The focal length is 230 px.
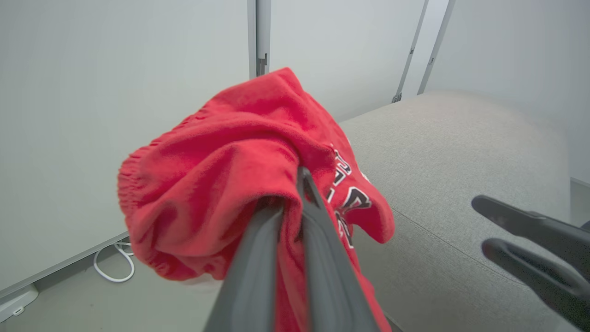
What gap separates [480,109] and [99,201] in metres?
1.22

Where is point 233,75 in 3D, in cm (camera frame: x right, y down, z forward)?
(-18.0, -24.4, 65.4)

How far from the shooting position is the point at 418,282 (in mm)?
363

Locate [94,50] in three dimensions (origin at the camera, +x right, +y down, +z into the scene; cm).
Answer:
(-39.4, -21.2, 41.8)

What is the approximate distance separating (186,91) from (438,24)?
1346 mm

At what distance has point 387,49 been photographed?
3.861ft

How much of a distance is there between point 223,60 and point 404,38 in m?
1.10

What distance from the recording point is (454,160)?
0.48 metres

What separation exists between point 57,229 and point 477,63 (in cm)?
175.3

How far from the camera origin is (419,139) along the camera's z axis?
55.9 centimetres

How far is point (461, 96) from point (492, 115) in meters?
0.34

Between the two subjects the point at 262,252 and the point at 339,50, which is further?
the point at 339,50

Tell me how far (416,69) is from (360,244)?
4.344 feet

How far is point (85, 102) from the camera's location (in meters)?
0.44

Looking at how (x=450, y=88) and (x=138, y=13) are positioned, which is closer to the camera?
(x=138, y=13)

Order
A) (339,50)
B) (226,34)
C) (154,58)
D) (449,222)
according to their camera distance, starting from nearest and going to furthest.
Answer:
(449,222)
(154,58)
(226,34)
(339,50)

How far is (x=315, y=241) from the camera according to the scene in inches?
2.65

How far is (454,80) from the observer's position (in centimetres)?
123.2

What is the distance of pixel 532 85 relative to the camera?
1000mm

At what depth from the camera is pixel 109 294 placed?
54.8cm

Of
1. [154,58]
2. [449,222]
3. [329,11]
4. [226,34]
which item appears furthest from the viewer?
[329,11]

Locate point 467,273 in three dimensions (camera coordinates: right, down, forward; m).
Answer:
(0.250, 0.167, 0.318)

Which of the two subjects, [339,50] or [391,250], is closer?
[391,250]
